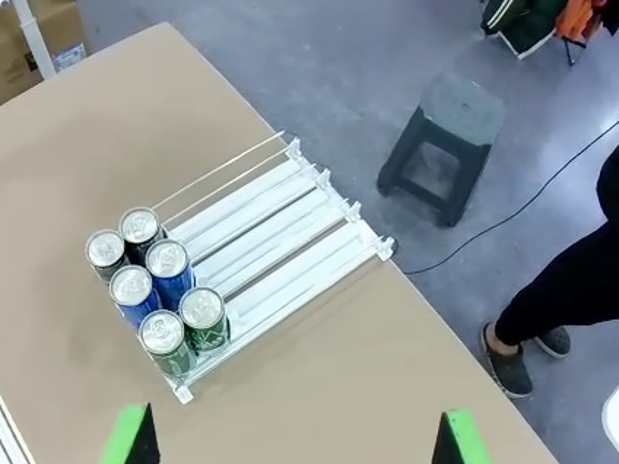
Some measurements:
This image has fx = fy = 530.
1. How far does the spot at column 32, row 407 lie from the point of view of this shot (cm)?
approximately 64.1 cm
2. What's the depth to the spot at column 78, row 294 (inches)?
approximately 28.7 in
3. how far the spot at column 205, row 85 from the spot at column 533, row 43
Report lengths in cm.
approximately 189.5 cm
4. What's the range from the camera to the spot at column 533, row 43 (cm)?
approximately 222.0 cm
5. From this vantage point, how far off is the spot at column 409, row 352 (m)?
approximately 0.727 m
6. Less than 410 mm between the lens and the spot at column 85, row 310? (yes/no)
no
